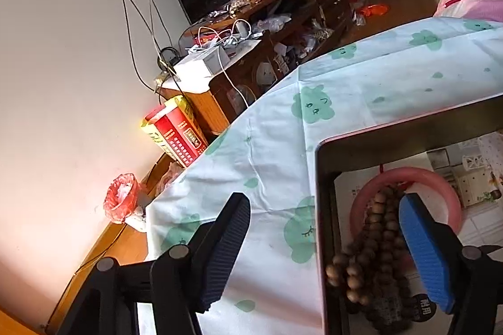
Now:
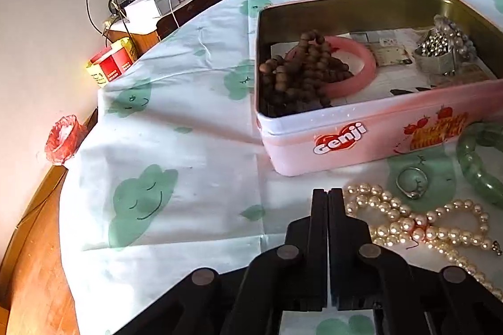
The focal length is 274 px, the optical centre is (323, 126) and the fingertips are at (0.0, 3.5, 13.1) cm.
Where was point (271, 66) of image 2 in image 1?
[341, 267]
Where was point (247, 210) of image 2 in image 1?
out of view
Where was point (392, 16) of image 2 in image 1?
[474, 125]
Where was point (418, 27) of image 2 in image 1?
out of view
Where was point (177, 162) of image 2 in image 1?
out of view
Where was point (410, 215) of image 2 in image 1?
out of view
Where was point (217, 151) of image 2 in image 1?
out of view
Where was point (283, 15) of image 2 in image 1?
[345, 141]
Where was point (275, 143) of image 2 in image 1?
out of view
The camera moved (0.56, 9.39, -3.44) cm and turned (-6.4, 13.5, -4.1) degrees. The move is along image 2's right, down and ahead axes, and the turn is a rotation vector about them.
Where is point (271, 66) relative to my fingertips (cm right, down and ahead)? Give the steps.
In image 1: (341, 267)
Lens distortion: too large to triangulate
Depth ≈ 16.0 cm
Right of the camera = (x - centre x) × depth / focal length = (271 - 323) × 16.0 / 274 = -3.0 cm
Down from the camera = (y - centre y) × depth / focal length = (66 - 126) × 16.0 / 274 = -3.5 cm
From the fingertips = (right, down, depth) - fingertips = (-3.0, -3.5, 16.0) - (0.0, 3.5, 13.1) = (-3.0, -7.0, 2.9) cm
Would the fingertips close on that exact spot? no
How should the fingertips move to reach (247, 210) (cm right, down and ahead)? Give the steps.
In image 1: out of view, so can't triangulate
Depth ≈ 14.0 cm
Right of the camera ≈ -4.2 cm
Down from the camera ≈ 4.6 cm
From the fingertips = (right, down, depth) - fingertips = (-4.2, 4.6, 14.0) - (0.0, 3.5, 13.1) = (-4.2, 1.1, 0.9) cm
Would the fingertips close on that exact spot? maybe
